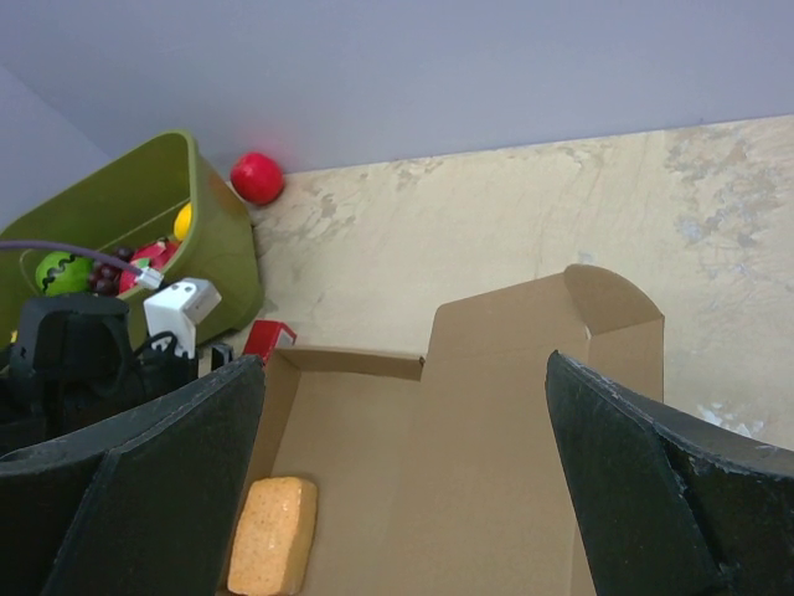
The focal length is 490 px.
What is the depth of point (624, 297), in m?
0.315
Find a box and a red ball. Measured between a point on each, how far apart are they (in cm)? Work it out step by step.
Box: pixel (431, 460), depth ≈ 40.7 cm
Red ball: pixel (257, 179), depth ≈ 73.7 cm
Offset in the image plane ≈ 40.3 cm
Depth offset = 73.7 − 40.7 = 33.0 cm
Total distance = √(offset in the image plane² + depth offset²) = √(40.3² + 33.0²) = 52.1 cm
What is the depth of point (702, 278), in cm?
48.2
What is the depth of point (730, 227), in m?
0.496
